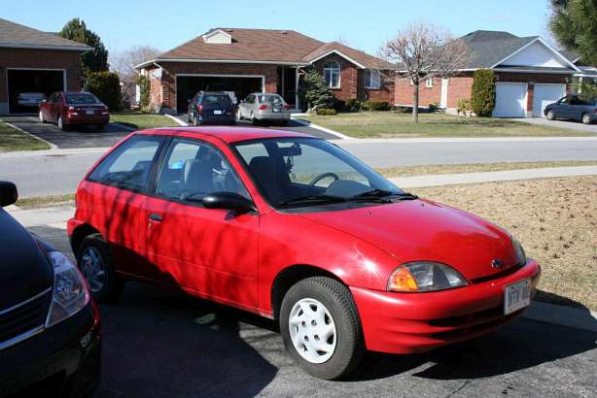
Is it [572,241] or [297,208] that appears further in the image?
[572,241]

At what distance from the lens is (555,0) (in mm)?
8625

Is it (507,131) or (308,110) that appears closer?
(507,131)

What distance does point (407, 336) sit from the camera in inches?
151

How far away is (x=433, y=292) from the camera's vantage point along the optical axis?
386cm

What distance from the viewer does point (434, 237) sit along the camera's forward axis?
425cm

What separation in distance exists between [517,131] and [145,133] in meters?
29.4

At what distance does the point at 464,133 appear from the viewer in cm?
3070

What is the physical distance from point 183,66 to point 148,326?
35.2 meters

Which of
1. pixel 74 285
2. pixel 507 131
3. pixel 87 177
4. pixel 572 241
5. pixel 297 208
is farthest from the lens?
pixel 507 131

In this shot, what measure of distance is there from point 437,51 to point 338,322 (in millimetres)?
31672

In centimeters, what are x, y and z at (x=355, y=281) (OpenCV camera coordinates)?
(34, 50, 393)

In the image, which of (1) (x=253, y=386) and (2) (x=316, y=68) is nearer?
(1) (x=253, y=386)

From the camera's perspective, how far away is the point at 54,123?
2878 cm

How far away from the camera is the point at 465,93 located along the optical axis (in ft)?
143

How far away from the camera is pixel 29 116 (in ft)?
109

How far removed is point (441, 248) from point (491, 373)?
3.07 feet

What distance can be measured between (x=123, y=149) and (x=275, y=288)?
7.75 feet

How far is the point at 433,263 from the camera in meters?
3.96

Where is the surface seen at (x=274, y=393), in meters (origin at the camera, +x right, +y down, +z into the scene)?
(-0.14, 1.18, 3.94)

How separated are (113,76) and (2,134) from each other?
45.5 feet

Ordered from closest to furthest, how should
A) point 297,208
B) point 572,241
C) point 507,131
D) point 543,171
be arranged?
point 297,208, point 572,241, point 543,171, point 507,131

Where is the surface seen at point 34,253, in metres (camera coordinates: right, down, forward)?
(-1.45, 0.30, 3.58)
